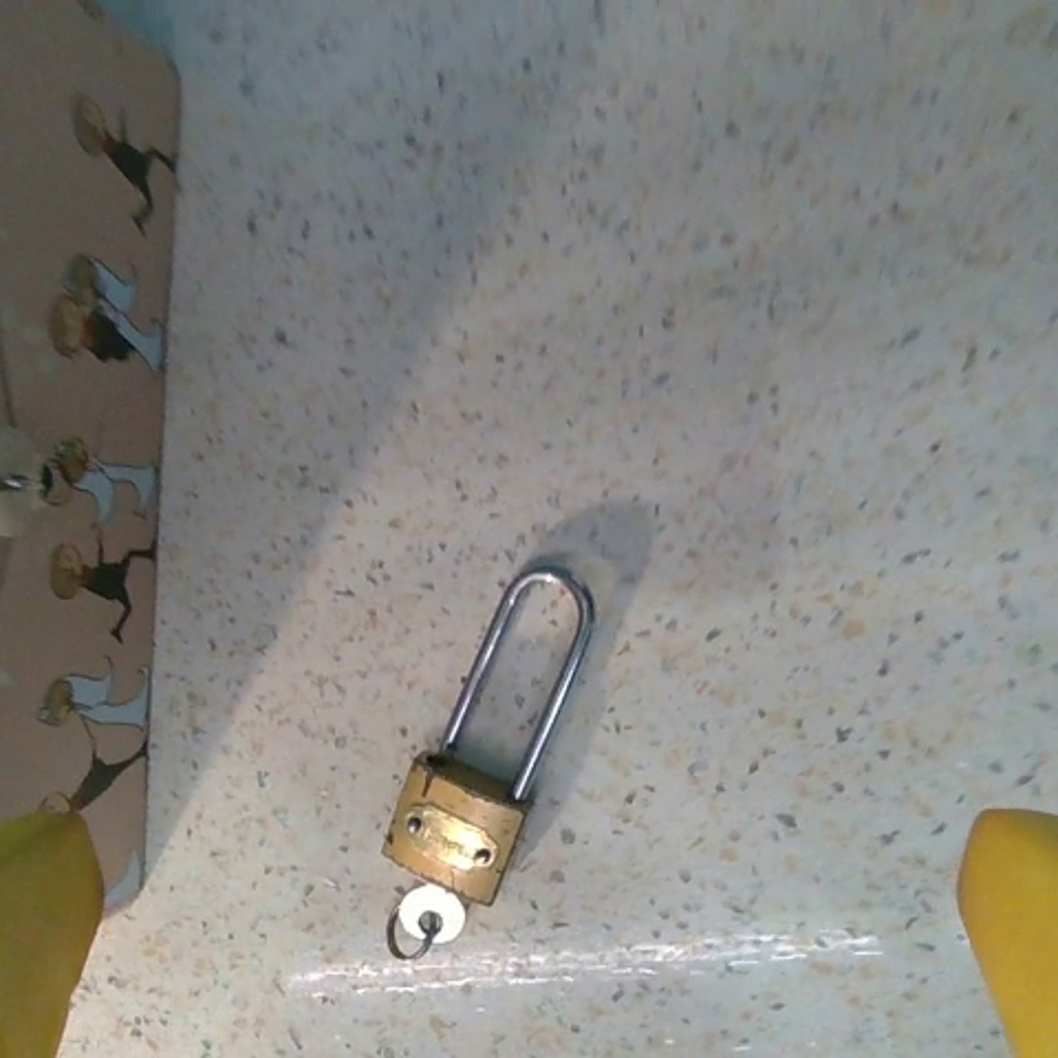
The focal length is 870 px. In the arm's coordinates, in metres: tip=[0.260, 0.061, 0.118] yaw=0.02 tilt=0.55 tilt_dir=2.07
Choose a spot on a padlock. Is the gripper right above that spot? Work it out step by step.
Padlock: pixel (459, 816)
Where the gripper would land: (653, 697)
Offset right in the picture ≈ -0.044 m
Offset up in the picture ≈ -0.027 m
Picture right, in the arm's axes = (cos(yaw), sin(yaw)) = (cos(0.02), sin(0.02)) = (1.000, 0.020)
Picture up, in the arm's axes = (-sin(yaw), cos(yaw)) = (-0.020, 1.000)
Move = offset right · picture right + offset up · picture up = -0.044 · (1.000, 0.020) + (-0.027) · (-0.020, 1.000) = (-0.043, -0.028) m
New position = tip + move = (0.260, 0.061) + (-0.043, -0.028) = (0.217, 0.033) m
Distance to move = √((-0.043)² + (-0.028)²) = 0.051 m
Lined up (within 0.02 m)? 0.051 ≥ 0.02, so no
